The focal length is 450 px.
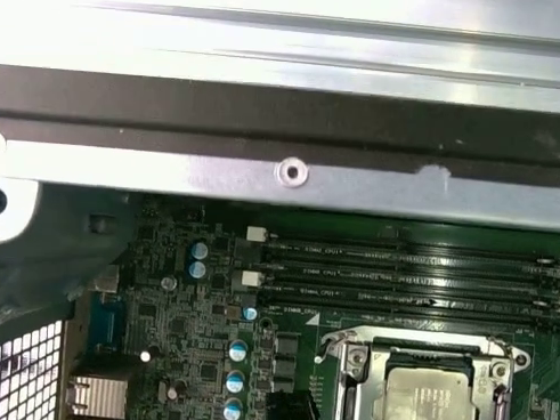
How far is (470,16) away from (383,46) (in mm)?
50

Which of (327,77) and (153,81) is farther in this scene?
(327,77)

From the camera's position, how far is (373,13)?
25.1 cm

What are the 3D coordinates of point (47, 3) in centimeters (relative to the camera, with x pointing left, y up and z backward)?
(12.7, 11.3, -24.6)

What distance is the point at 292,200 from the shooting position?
74mm

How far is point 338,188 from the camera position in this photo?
0.244ft

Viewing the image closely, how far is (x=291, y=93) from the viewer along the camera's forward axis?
0.074 m

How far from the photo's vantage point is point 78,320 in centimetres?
19.1

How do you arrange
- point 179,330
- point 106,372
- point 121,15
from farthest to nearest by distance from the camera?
1. point 121,15
2. point 179,330
3. point 106,372

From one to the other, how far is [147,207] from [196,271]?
0.041 m

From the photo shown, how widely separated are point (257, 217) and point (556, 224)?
0.513 feet

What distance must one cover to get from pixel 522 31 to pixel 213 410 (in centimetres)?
25.7

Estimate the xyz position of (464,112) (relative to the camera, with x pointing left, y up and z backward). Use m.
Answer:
(-0.029, 0.015, -0.074)

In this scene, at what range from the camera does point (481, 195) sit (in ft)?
0.246

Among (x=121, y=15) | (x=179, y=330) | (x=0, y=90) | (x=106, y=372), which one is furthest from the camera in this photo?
(x=121, y=15)

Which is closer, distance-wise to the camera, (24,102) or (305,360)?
(24,102)

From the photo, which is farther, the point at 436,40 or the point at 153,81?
the point at 436,40

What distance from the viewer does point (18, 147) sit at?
0.239ft

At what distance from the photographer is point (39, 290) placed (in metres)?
0.119

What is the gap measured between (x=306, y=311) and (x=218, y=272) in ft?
0.154

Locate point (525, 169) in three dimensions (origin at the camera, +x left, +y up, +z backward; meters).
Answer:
(-0.040, 0.006, -0.075)

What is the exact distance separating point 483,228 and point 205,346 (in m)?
0.147

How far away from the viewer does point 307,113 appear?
0.074 metres
